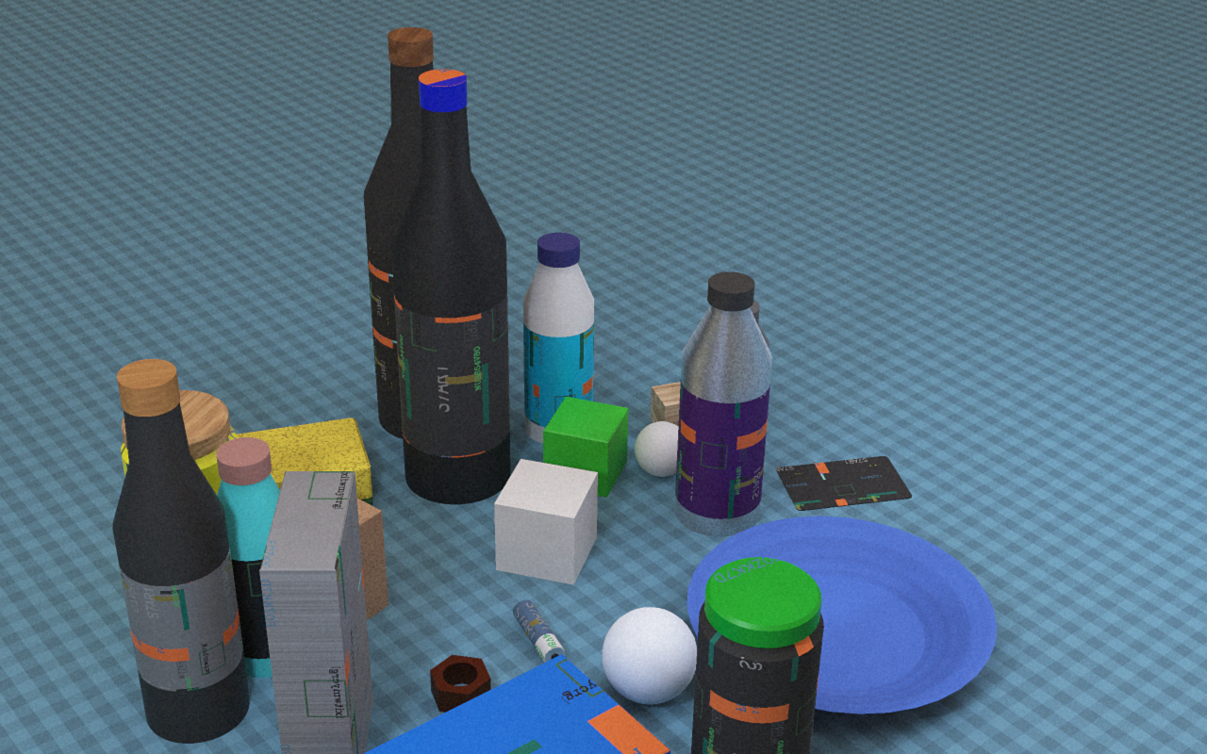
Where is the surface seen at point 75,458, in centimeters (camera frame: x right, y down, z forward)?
(-38.4, 5.9, 117.7)

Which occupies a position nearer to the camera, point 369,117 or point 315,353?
point 315,353

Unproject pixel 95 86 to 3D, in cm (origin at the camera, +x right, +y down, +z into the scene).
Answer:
(-56.7, -32.5, 180.5)

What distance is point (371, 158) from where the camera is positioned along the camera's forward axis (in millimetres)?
1646

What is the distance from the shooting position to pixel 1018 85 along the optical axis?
1850 mm

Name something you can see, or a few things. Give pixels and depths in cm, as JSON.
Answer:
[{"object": "plate", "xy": [874, 610], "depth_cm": 103.7}, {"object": "jar", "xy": [757, 660], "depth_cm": 82.5}]

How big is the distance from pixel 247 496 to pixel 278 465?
193 mm

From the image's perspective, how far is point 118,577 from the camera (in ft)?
3.48

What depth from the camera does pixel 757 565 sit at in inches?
33.86

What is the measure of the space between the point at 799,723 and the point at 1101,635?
0.890 ft

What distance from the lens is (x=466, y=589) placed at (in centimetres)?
105.5

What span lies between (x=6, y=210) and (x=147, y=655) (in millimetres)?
767

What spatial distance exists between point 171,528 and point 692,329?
0.59 meters

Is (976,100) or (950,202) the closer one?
(950,202)

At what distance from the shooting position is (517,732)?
0.85 metres

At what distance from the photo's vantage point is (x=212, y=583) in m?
0.89

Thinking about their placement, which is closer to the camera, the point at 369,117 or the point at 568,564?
the point at 568,564

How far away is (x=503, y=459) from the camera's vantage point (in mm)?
1141
